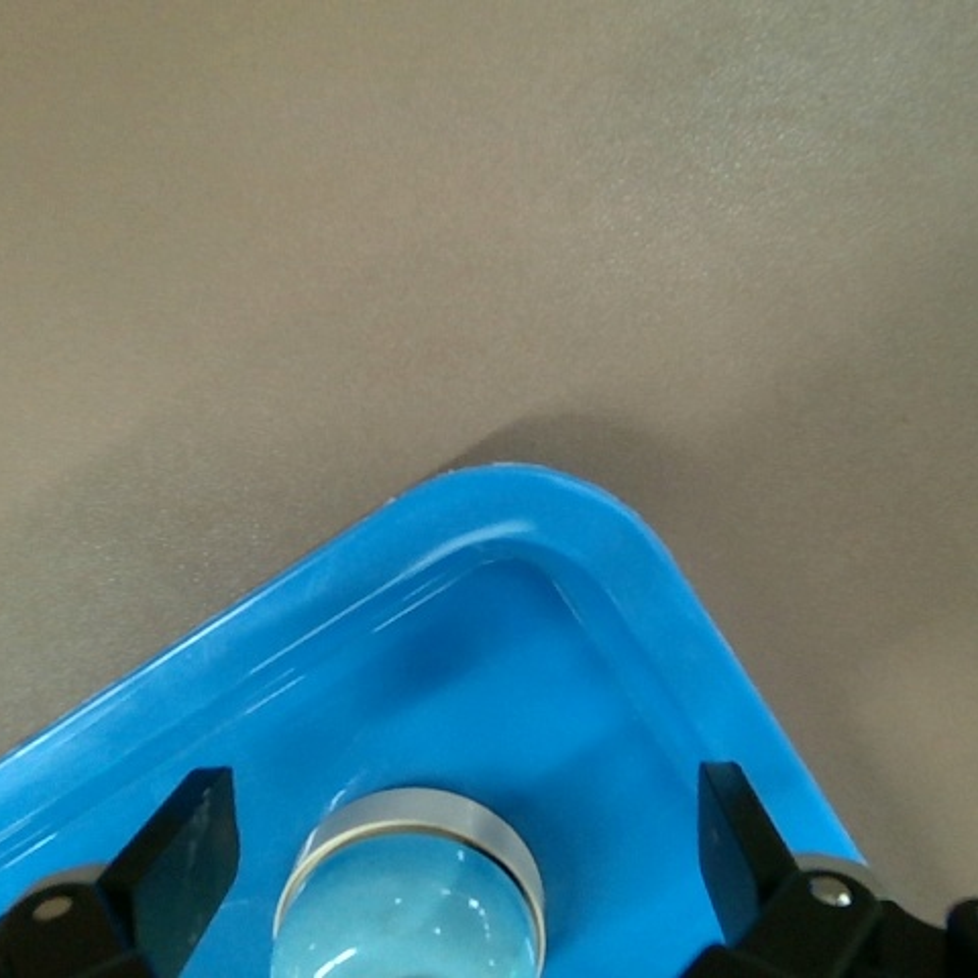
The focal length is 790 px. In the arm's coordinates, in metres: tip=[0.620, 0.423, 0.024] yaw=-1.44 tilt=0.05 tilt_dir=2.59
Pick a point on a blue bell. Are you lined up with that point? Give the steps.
Blue bell: pixel (410, 897)
Going straight down, the gripper lands at: (474, 729)
Offset right in the image: about -0.011 m
Offset up in the image: about -0.021 m
Image right, in the arm's axes = (cos(yaw), sin(yaw)) = (cos(-1.44), sin(-1.44)) = (0.130, -0.991)
Image up, in the arm's axes = (-sin(yaw), cos(yaw)) = (0.991, 0.130)
Move = offset right * image right + offset up * image up = -0.011 * (0.130, -0.991) + (-0.021) * (0.991, 0.130) = (-0.022, 0.008) m
Target = tip + move = (0.620, 0.423) + (-0.022, 0.008) = (0.598, 0.431) m
Length of the move = sqrt((-0.022)^2 + 0.008^2) = 0.023 m
Lined up (within 0.02 m)? 0.023 >= 0.02, so no
